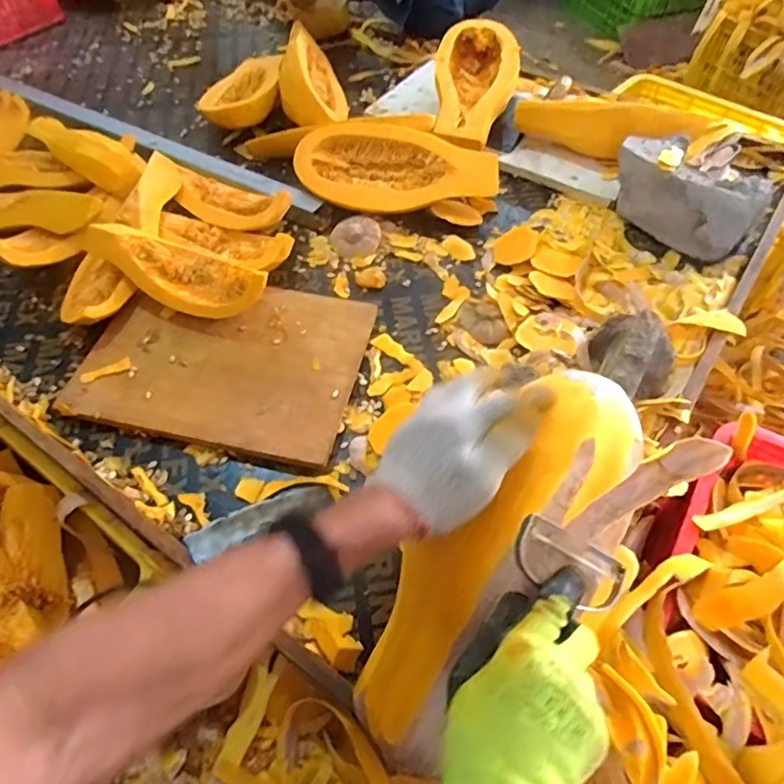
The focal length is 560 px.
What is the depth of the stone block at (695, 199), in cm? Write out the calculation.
Edge pixels: (618, 150), (760, 220)
Actual size ~ 25.7 cm
Apparent size = sqrt((760 - 618)**2 + (220 - 150)**2) = 158 px
Distance = focal length * actual size / apparent size = 560 * 25.7 / 158 = 91.1 cm
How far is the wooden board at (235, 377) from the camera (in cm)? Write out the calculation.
Edge pixels: (93, 345), (350, 396)
Actual size ~ 37.0 cm
Apparent size = sqrt((350 - 93)**2 + (396 - 345)**2) = 262 px
Distance = focal length * actual size / apparent size = 560 * 37.0 / 262 = 79.1 cm
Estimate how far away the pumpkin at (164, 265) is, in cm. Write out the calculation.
Edge pixels: (85, 241), (259, 299)
Actual size ~ 27.0 cm
Apparent size = sqrt((259 - 85)**2 + (299 - 241)**2) = 183 px
Distance = focal length * actual size / apparent size = 560 * 27.0 / 183 = 82.6 cm
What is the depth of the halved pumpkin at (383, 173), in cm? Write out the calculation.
Edge pixels: (293, 161), (498, 176)
Actual size ~ 36.7 cm
Apparent size = sqrt((498 - 293)**2 + (176 - 161)**2) = 206 px
Distance = focal length * actual size / apparent size = 560 * 36.7 / 206 = 99.8 cm
